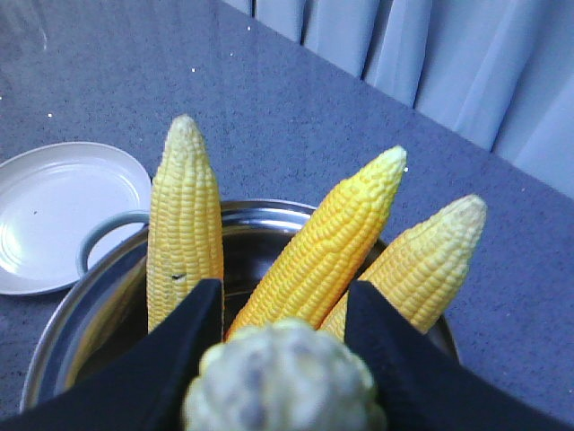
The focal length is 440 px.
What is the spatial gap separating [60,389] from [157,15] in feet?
2.279

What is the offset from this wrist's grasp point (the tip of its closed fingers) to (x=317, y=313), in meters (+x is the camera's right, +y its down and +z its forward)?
(0.016, 0.040, 0.161)

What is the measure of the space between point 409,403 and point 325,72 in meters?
0.650

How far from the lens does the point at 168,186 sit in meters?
0.257

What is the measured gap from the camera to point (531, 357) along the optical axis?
1.300 feet

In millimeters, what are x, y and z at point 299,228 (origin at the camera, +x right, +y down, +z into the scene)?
(5, 18, 317)

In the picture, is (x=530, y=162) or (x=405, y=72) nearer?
(x=530, y=162)

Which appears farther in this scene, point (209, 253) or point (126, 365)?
point (209, 253)

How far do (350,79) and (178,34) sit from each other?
0.987 feet

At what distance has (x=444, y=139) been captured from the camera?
1.909ft

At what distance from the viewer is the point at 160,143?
56.0cm

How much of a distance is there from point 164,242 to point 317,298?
0.324 feet

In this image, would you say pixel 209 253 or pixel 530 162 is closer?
pixel 209 253

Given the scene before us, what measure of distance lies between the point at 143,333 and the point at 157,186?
116 millimetres

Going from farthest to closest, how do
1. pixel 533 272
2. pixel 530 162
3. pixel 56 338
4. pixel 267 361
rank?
pixel 530 162
pixel 533 272
pixel 56 338
pixel 267 361

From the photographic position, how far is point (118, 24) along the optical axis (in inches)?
29.72

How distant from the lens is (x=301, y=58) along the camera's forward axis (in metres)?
0.700

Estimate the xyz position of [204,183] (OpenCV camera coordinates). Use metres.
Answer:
(-0.051, -0.012, 0.258)

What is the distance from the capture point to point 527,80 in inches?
19.21

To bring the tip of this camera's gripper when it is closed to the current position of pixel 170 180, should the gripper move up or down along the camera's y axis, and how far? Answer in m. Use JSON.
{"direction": "up", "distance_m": 0.044}

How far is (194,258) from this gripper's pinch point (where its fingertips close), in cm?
15.7

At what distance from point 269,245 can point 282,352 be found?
0.251m

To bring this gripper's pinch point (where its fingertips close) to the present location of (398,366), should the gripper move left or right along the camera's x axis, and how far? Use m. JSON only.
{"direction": "right", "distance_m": 0.018}

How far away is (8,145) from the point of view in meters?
0.550

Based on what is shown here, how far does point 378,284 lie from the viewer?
241 millimetres

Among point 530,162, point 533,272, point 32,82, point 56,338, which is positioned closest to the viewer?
point 56,338

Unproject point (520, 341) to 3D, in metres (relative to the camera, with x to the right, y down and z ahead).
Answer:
(0.206, 0.125, 0.406)
